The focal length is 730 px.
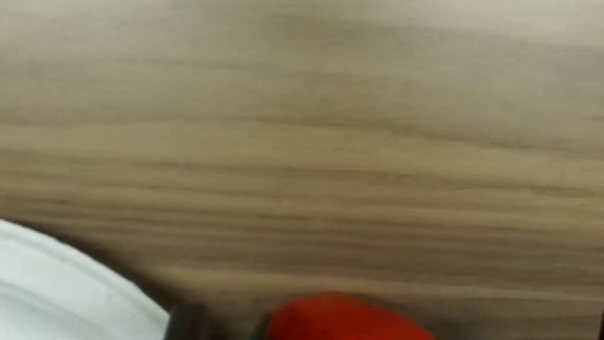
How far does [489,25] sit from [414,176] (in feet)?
0.150

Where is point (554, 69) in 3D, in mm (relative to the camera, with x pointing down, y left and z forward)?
(-27, -69, 207)

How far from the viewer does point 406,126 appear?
0.687 ft

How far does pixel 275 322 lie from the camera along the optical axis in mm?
183

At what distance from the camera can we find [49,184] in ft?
0.696

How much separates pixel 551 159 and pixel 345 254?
64mm

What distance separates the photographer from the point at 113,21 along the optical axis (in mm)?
208

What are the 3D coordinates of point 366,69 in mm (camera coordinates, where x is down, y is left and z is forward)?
(-28, -18, 208)

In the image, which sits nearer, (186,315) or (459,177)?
(186,315)

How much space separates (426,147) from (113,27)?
0.312 ft

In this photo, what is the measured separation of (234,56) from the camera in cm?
20.9

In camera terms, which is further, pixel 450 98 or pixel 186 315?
pixel 450 98

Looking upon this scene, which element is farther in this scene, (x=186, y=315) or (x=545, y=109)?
(x=545, y=109)

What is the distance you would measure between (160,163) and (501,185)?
0.321ft

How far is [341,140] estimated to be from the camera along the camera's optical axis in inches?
8.26

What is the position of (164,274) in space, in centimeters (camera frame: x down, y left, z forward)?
(3.1, 4.1, 21.4)

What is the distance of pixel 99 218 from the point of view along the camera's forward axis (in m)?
0.213

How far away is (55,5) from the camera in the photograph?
208 mm

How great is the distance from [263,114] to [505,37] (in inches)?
2.75

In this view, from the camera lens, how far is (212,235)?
0.213 m

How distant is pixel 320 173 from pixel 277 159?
0.51 inches
